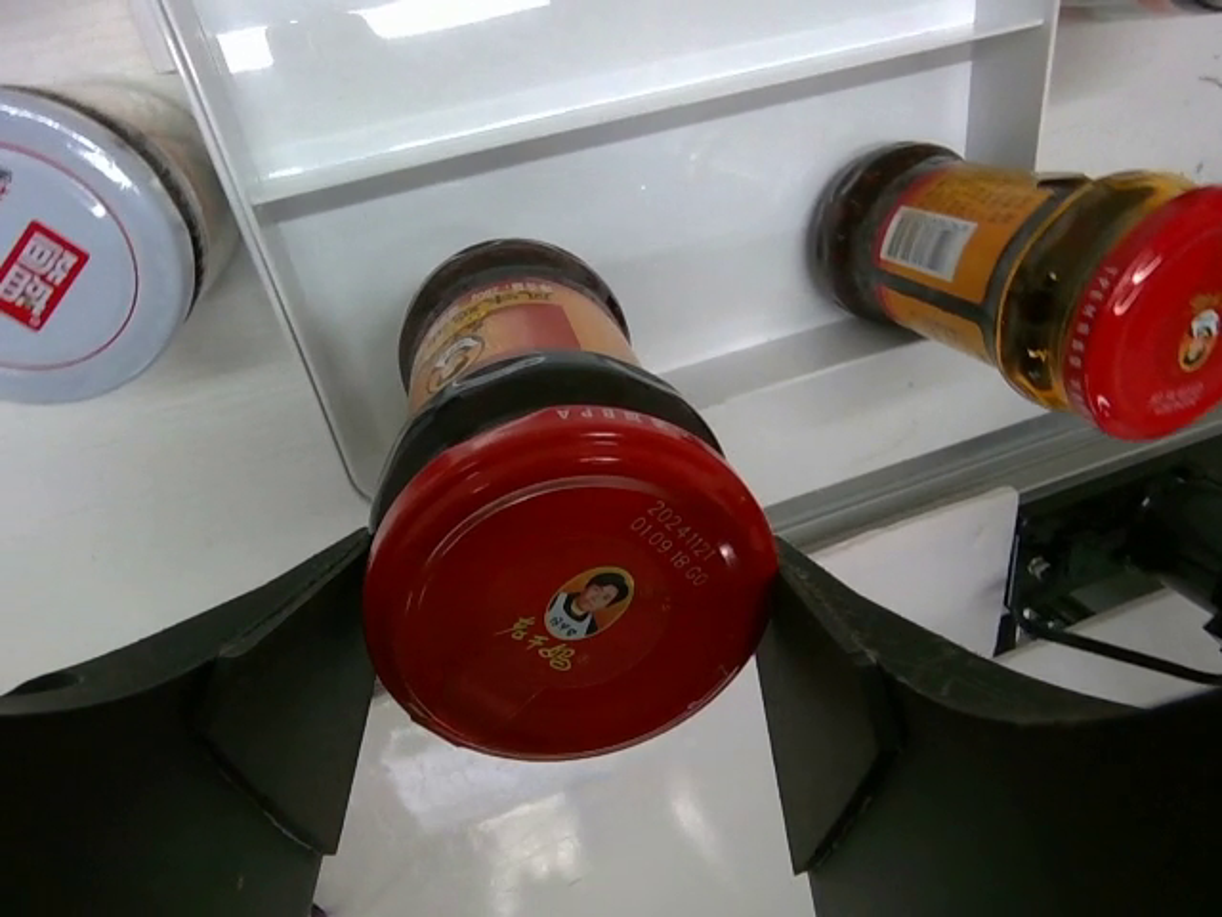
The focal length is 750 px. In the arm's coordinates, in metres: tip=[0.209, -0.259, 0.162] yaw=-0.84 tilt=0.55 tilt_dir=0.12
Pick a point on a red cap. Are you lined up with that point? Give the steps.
Red cap: pixel (575, 564)
Spot straight below the gripper: (569, 550)
Error right in the picture ~ -0.007 m
Error up in the picture ~ 0.016 m
Picture right, in the arm's axes = (cos(yaw), sin(yaw)) = (cos(-0.84), sin(-0.84)) = (0.667, -0.745)
Picture up, in the arm's axes = (-sin(yaw), cos(yaw)) = (0.745, 0.667)
Move = error right * picture right + error up * picture up = -0.007 * (0.667, -0.745) + 0.016 * (0.745, 0.667) = (0.007, 0.016) m
Target = tip + move = (0.209, -0.259) + (0.007, 0.016) = (0.216, -0.243) m
Length of the move = sqrt(0.007**2 + 0.016**2) = 0.017 m
Lined up (within 0.02 m)? 0.017 < 0.02, so yes
